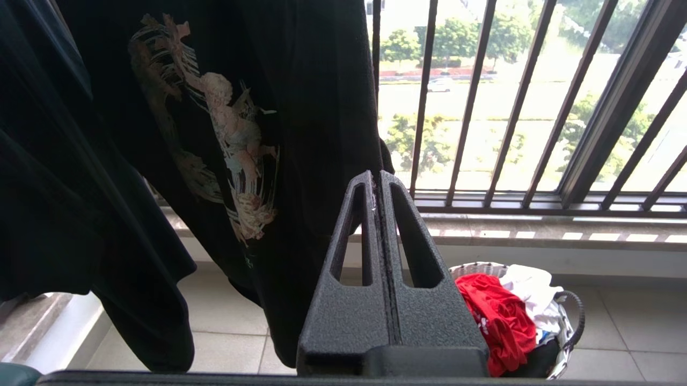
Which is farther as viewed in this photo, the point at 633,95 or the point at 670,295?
the point at 670,295

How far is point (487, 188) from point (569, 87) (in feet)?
1.214

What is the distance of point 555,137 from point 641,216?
1.494 feet

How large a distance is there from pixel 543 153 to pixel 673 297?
0.776 meters

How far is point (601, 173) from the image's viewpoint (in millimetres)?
1095

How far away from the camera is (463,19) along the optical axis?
0.798 m

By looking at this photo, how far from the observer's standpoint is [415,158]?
3.432 ft

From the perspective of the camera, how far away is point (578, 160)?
1.058 metres

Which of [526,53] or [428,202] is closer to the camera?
[526,53]

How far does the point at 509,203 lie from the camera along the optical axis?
3.757 feet

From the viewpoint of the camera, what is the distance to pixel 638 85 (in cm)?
86.5

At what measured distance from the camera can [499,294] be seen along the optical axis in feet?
2.838

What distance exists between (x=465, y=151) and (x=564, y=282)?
2.185 feet

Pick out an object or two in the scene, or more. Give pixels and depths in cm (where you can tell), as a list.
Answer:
- black printed T-shirt (225, 134)
- laundry basket (569, 322)
- white cloth (531, 294): 87.5 cm
- garment (497, 317): 74.1 cm

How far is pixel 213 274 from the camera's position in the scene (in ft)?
4.532

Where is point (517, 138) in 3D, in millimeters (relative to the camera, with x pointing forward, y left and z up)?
(1016, -511, 162)

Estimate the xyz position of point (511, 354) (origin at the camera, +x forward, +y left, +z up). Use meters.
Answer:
(0.732, -0.358, -0.340)
